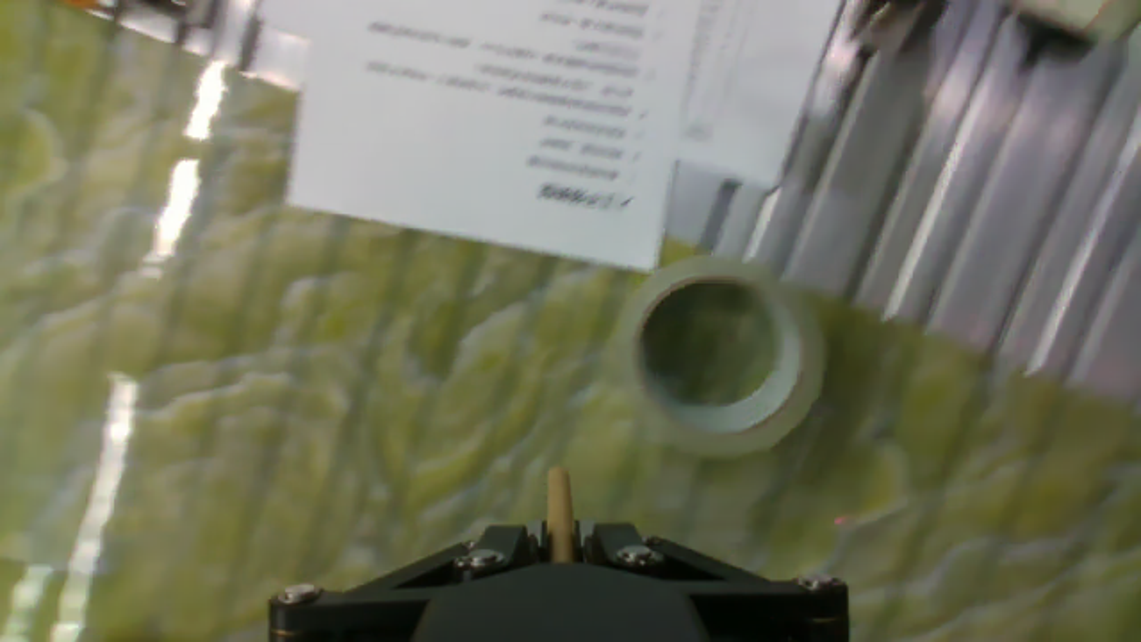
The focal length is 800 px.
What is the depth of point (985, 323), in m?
0.43
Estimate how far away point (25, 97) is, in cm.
47.1
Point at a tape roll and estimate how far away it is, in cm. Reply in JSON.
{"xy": [735, 428], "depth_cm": 39.5}
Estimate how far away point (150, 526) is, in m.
0.49
